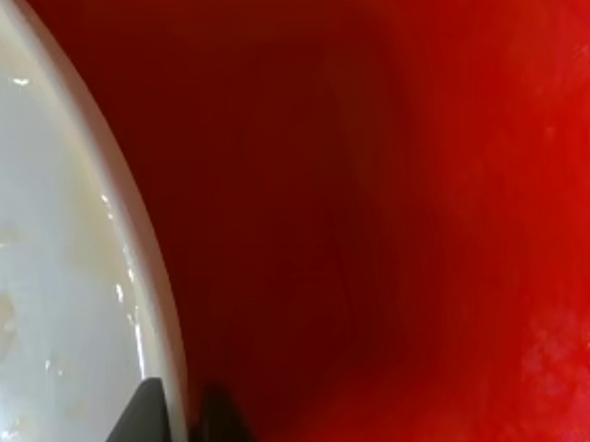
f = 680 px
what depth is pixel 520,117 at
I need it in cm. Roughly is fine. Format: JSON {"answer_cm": 9}
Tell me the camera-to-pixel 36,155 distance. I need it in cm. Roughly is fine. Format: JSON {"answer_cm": 10}
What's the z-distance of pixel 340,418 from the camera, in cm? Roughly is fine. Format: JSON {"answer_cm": 10}
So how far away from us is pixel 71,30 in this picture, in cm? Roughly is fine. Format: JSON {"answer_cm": 10}
